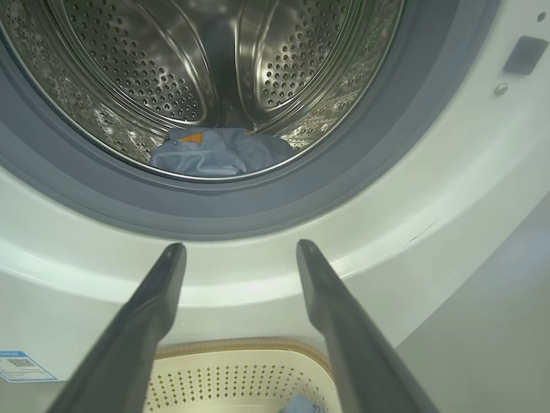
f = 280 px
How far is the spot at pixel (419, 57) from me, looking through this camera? 18.0 centimeters or so.
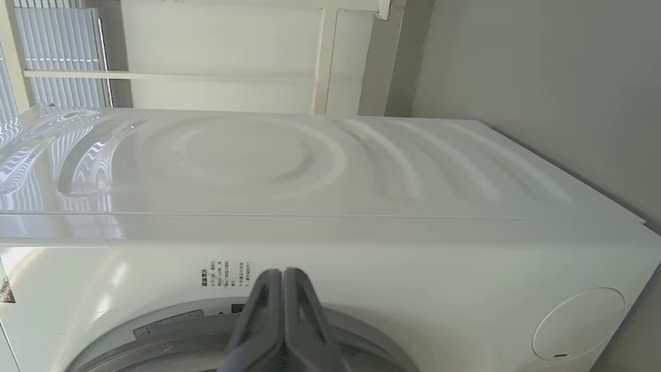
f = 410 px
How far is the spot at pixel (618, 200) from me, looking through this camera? 52.9 centimeters or so.
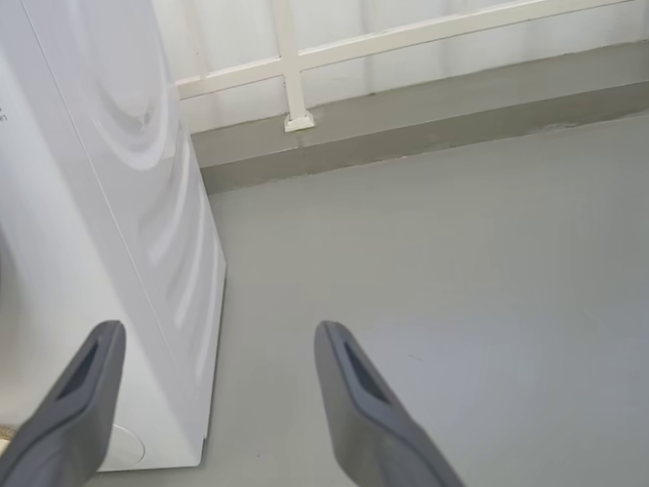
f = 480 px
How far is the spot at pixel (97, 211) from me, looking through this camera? 36.7 centimeters or so.
